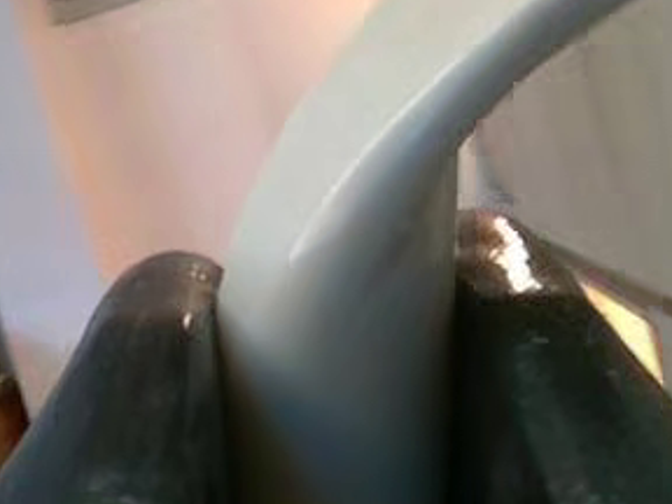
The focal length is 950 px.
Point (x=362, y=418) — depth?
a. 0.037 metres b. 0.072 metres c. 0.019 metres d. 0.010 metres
b
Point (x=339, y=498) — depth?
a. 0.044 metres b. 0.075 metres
b
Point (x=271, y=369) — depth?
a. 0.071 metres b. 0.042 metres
a
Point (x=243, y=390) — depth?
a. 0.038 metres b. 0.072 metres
b
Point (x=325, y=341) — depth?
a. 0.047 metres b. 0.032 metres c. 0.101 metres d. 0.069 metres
d
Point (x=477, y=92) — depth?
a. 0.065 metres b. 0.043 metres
a
